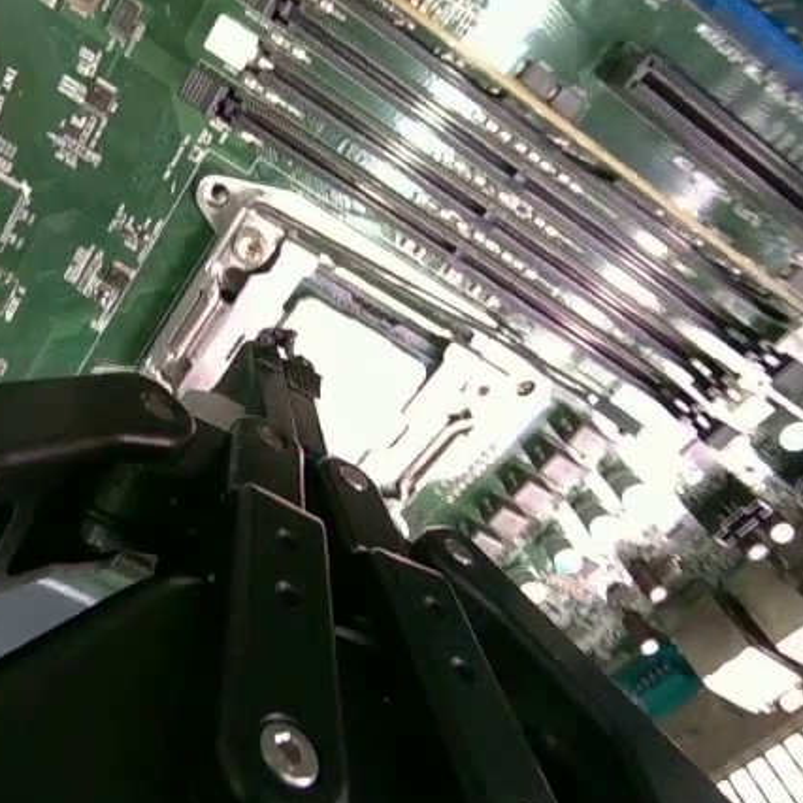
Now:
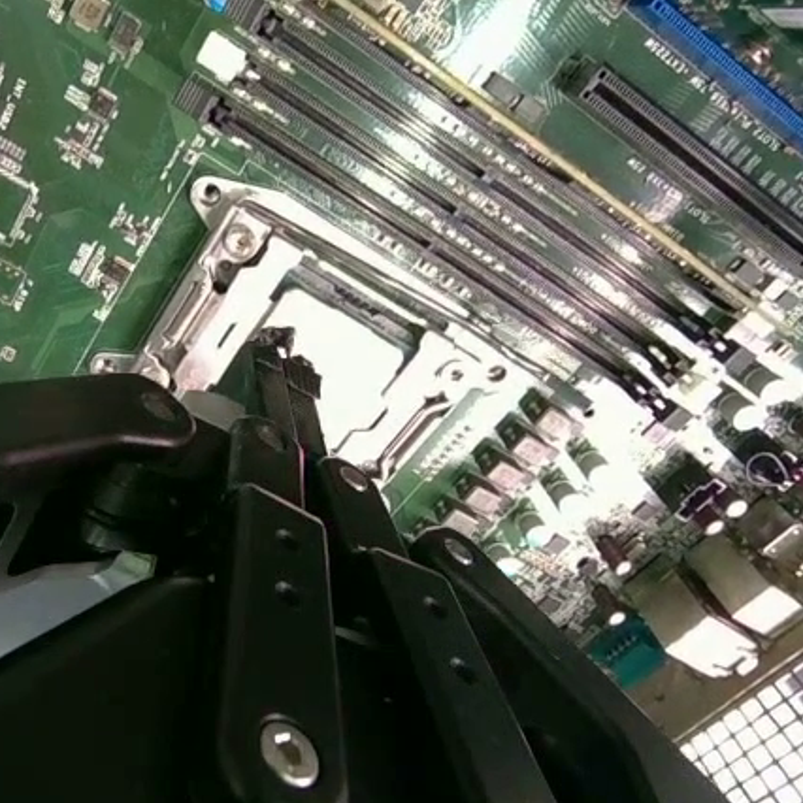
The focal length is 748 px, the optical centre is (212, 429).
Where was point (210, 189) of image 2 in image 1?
[217, 189]
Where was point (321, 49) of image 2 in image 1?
[340, 36]
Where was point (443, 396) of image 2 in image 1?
[468, 413]
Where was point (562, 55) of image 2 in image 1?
[605, 42]
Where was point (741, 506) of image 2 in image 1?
[786, 529]
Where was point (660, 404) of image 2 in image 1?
[704, 422]
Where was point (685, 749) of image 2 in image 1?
[721, 783]
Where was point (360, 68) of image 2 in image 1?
[384, 57]
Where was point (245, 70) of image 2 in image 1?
[258, 59]
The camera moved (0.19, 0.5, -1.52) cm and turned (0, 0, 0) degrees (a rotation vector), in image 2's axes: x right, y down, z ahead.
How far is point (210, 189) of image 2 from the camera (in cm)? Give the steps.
Match in image 1: (217, 189)
Lens distortion: small
Corrected for the turn = (217, 189) rotated by (0, 0, 0) degrees = (217, 189)
Disparity in x = 217 - 210 = 7 px, too small to triangulate
Depth ≈ 18.6 cm
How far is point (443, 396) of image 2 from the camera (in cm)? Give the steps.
Match in image 1: (468, 413)
Lens distortion: small
Corrected for the turn = (468, 413) rotated by (0, 0, 0) degrees = (468, 413)
Disparity in x = 468 - 443 = 25 px
Pixels from centre = 468 - 212 = 256 px
Depth = (focal length · move right - pixels from centre · move ahead) / disparity = (748 · 0.19 - 256 · (-1.52)) / 25 = (142.12 - (-389.12)) / 25 = 531.24 / 25 = 21.2 cm
